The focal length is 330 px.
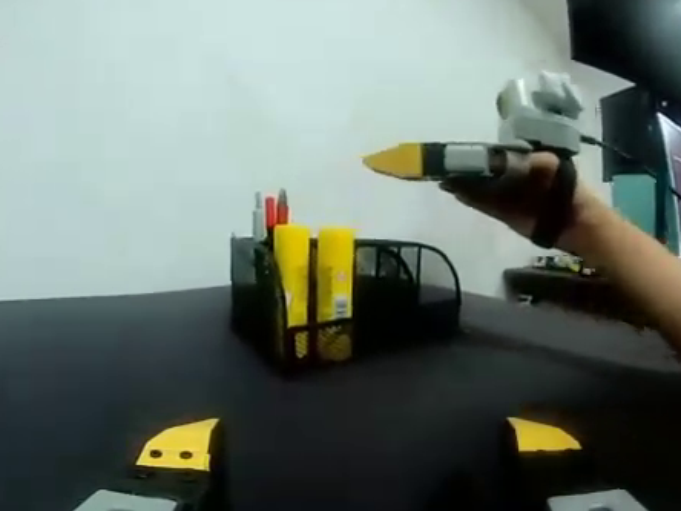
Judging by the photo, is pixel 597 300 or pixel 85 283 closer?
pixel 85 283

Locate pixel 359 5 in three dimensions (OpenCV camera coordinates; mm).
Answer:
(42, -694, 699)

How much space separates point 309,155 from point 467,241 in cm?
60.6

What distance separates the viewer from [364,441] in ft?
0.495

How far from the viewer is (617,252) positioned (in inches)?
7.70

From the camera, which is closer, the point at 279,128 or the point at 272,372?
the point at 272,372

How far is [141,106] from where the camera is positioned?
0.467m

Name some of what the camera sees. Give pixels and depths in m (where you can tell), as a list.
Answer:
- white wall [166, 80]: 0.484 m
- black table [42, 358]
- black mesh holder [381, 298]

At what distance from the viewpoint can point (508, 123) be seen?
229mm

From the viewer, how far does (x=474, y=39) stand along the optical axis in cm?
96.1

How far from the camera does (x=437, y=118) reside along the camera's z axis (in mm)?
882

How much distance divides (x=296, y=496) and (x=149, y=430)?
94mm

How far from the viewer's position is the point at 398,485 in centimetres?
11.4

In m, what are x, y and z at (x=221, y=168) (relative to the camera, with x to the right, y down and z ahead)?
(-0.227, -0.170, 0.578)

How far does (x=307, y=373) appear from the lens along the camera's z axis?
0.783 feet

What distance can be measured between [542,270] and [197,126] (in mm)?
1265

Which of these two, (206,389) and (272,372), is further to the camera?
(272,372)

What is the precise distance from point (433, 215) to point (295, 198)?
42.9cm
